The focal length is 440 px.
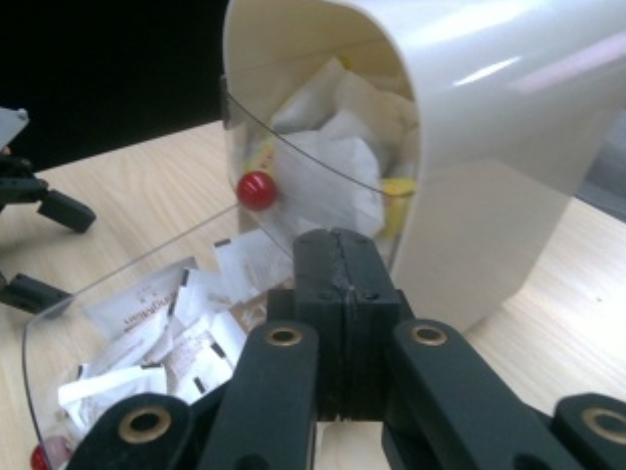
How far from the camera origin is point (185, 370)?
22.2 centimetres

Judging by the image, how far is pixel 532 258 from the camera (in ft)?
0.917

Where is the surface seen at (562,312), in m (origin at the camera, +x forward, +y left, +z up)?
(0.328, -0.182, -0.057)

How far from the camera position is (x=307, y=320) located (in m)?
0.083

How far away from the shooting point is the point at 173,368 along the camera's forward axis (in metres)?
0.225

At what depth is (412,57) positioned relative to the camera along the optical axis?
128mm

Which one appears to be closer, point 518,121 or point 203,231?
point 518,121

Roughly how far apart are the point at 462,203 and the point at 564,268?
248mm

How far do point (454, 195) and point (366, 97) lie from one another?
0.080 m

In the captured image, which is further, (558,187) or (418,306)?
(558,187)

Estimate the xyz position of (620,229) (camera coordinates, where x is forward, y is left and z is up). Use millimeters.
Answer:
(408, -277, 5)

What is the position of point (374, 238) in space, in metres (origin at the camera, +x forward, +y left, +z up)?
(0.162, -0.022, -0.001)

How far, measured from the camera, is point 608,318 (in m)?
0.327

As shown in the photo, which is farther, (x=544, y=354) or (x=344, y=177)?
(x=544, y=354)

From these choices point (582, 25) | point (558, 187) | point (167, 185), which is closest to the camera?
point (582, 25)

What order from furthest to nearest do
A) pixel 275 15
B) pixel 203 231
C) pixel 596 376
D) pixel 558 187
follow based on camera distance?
1. pixel 596 376
2. pixel 203 231
3. pixel 558 187
4. pixel 275 15

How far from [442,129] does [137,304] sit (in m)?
0.196

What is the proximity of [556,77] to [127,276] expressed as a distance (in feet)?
0.732

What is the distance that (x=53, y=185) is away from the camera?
1.318ft

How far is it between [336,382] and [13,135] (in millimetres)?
273

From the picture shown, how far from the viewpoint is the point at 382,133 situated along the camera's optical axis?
205mm

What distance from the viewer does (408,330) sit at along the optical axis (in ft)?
0.247

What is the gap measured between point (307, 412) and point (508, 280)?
0.823 ft
